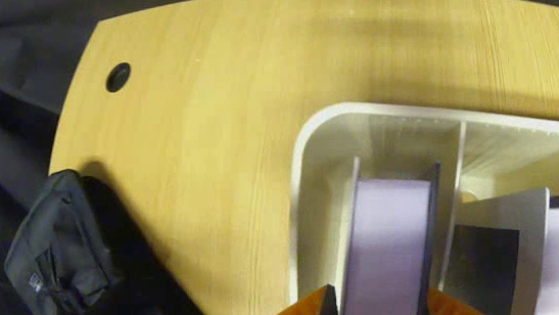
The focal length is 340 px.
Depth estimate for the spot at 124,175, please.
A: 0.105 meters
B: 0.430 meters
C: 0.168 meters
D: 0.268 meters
B

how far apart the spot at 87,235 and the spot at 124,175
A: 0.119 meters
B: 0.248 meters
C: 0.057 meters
A

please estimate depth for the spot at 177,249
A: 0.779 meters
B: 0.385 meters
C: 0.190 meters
B

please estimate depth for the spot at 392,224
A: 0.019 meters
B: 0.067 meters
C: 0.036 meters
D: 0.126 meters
D

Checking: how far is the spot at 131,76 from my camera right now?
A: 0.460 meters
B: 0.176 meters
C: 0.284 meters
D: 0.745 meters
A

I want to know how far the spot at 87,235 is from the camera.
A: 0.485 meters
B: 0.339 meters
B

